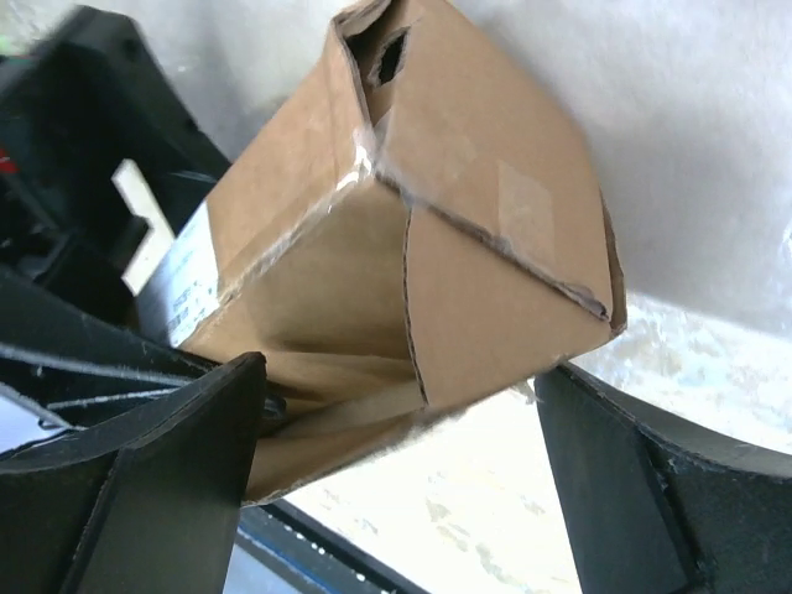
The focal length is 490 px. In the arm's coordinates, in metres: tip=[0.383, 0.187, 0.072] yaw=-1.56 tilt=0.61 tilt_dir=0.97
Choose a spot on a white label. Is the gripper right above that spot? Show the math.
White label: at (177, 297)
Going straight down, the gripper lands at: (401, 363)
Error right in the image ≈ -0.068 m
Error up in the image ≈ 0.016 m
Image right, in the arm's axes = (cos(yaw), sin(yaw)) = (cos(-1.56), sin(-1.56)) = (0.011, -1.000)
Image up, in the arm's axes = (-sin(yaw), cos(yaw)) = (1.000, 0.011)
Move = error right × image right + error up × image up = -0.068 × (0.011, -1.000) + 0.016 × (1.000, 0.011) = (0.015, 0.068) m
Target = tip + move = (0.383, 0.187) + (0.015, 0.068) = (0.398, 0.255) m
Length of the move = √(0.015² + 0.068²) = 0.070 m
Lined up (within 0.02 m)? 0.070 ≥ 0.02, so no
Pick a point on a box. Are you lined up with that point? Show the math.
Box: at (443, 215)
Going straight down, the gripper lands at: (401, 363)
Error right in the image ≈ 0.022 m
Error up in the image ≈ 0.057 m
Image right, in the arm's axes = (cos(yaw), sin(yaw)) = (cos(-1.56), sin(-1.56)) = (0.011, -1.000)
Image up, in the arm's axes = (-sin(yaw), cos(yaw)) = (1.000, 0.011)
Move = error right × image right + error up × image up = 0.022 × (0.011, -1.000) + 0.057 × (1.000, 0.011) = (0.057, -0.021) m
Target = tip + move = (0.383, 0.187) + (0.057, -0.021) = (0.440, 0.166) m
Length of the move = √(0.057² + (-0.021)²) = 0.061 m
Lined up (within 0.02 m)? 0.061 ≥ 0.02, so no
